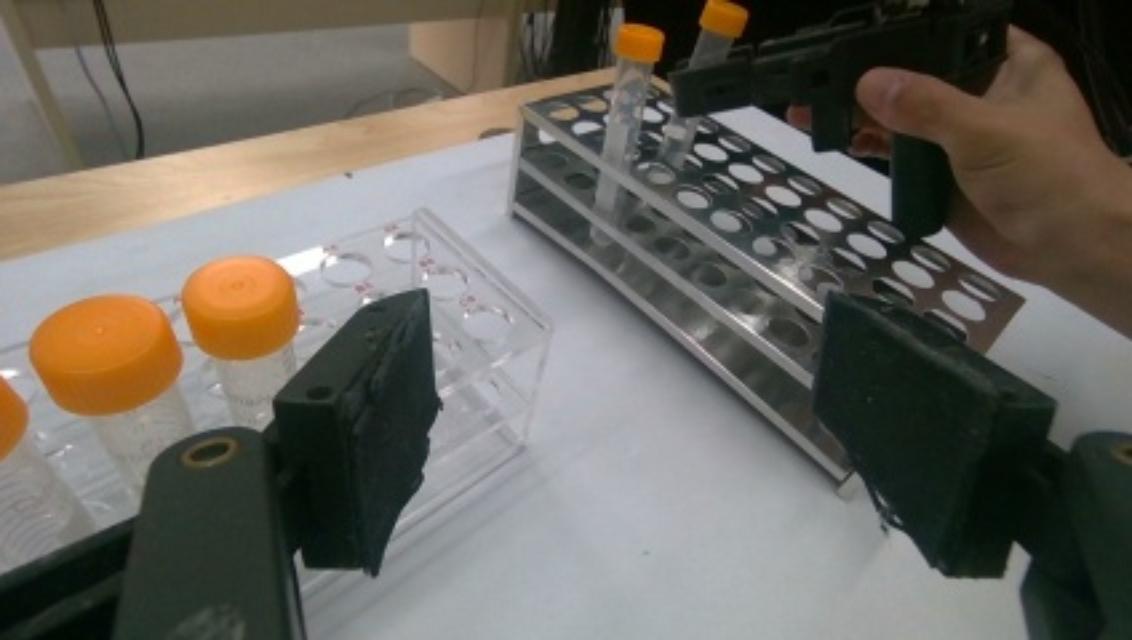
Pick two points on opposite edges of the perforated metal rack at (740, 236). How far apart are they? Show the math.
True size ≈ 11.3 cm
Opposite edges: (669, 333), (801, 172)
Apparent size = √((801 − 669)² + (333 − 172)²) = 208 px
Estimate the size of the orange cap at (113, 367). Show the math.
True size ≈ 2.1 cm
Opposite edges: (81, 303), (132, 405)
Apparent size = √((132 − 81)² + (405 − 303)²) = 114 px
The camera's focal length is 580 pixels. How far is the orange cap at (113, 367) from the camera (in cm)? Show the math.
Depth = focal length × true size / apparent size = 580 × 2.1 / 114 = 10.7 cm
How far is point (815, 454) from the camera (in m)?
0.253
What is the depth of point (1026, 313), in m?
0.389
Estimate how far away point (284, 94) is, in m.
1.846
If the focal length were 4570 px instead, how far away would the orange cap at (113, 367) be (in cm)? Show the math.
Depth = focal length × true size / apparent size = 4570 × 2.1 / 114 = 84.2 cm
